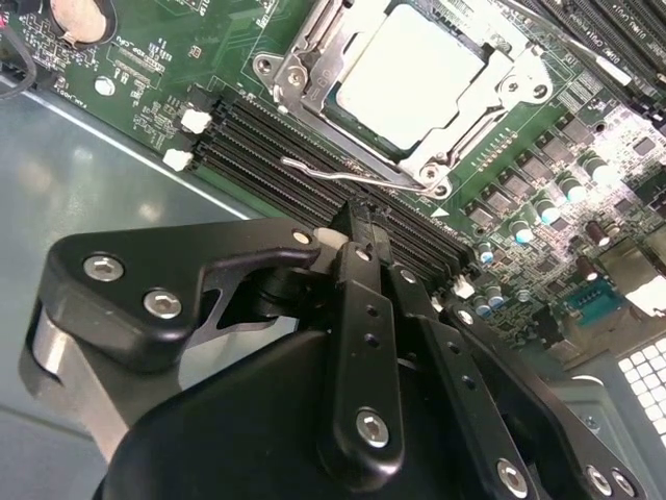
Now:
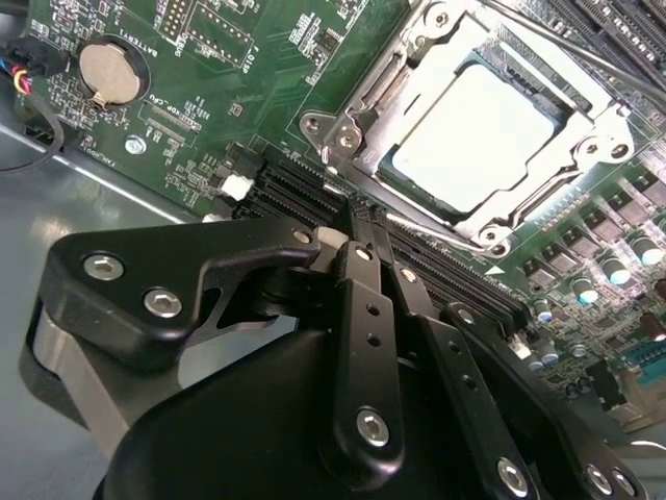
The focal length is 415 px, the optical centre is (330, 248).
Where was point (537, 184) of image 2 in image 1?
[469, 123]
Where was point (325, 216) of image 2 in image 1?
[277, 153]
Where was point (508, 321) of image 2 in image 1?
[455, 264]
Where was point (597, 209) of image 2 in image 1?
[527, 150]
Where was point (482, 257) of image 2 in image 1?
[426, 199]
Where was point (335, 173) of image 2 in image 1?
[286, 113]
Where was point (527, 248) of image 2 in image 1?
[467, 189]
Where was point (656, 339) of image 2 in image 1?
[588, 278]
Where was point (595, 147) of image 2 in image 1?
[516, 85]
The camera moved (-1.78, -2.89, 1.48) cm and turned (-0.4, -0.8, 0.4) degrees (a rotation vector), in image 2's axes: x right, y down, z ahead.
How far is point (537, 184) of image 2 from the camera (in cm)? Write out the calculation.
Same point in image 1: (469, 123)
Lens distortion: small
Corrected for the turn = (469, 123) rotated by (0.4, 0.8, -0.4) degrees = (475, 118)
Parallax in y = 118 - 184 = -66 px
Pixels from centre = 118 - 248 = -130 px
Depth = (focal length × move down - pixels from centre × move ahead) / parallax = (415 × (-2.89) - (-130) × 1.48) / (-66) = (-1199.35 - (-192.4)) / (-66) = -1006.95 / (-66) = 15.3 cm
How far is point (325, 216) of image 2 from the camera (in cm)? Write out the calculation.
Same point in image 1: (277, 153)
Lens distortion: small
Corrected for the turn = (277, 153) rotated by (0.4, 0.8, -0.4) degrees = (282, 150)
Parallax in y = 150 - 216 = -66 px
Pixels from centre = 150 - 248 = -98 px
Depth = (focal length × move down - pixels from centre × move ahead) / parallax = (415 × (-2.89) - (-98) × 1.48) / (-66) = (-1199.35 - (-145.04)) / (-66) = -1054.31 / (-66) = 16.0 cm
